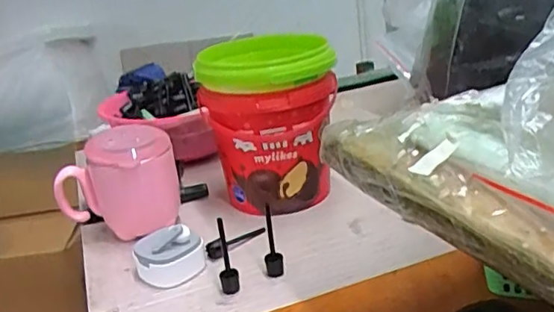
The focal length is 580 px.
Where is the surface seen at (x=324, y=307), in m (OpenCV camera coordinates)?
(0.034, 0.111, 0.419)

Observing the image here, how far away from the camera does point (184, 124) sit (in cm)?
66.5

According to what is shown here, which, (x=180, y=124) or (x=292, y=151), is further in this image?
(x=180, y=124)

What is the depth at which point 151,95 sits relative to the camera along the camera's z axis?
0.74m

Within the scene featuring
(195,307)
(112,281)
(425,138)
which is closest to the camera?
(425,138)

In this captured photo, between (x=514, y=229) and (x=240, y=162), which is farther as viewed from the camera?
(x=240, y=162)

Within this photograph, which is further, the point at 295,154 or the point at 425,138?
the point at 295,154

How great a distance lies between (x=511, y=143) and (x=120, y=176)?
0.40 m

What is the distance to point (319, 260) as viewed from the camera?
0.49 meters

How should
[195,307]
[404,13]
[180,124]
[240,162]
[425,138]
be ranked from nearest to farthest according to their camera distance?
1. [425,138]
2. [195,307]
3. [240,162]
4. [180,124]
5. [404,13]

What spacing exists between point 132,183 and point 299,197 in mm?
160

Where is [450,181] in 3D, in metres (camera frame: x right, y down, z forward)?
(0.081, 0.012, 0.268)

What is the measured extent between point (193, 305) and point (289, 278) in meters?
0.08

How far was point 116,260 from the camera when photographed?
521 mm

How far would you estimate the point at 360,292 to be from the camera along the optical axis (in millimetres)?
429

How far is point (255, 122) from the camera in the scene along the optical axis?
51.9 cm

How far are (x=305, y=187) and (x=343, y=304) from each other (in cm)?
15.9

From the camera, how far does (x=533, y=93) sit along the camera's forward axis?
0.21m

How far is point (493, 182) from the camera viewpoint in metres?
0.25

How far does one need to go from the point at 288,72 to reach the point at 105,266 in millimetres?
239

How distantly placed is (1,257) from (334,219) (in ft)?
4.03

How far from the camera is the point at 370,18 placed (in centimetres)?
178.4

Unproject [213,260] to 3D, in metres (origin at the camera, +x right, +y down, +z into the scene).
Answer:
(-0.055, 0.092, 0.503)
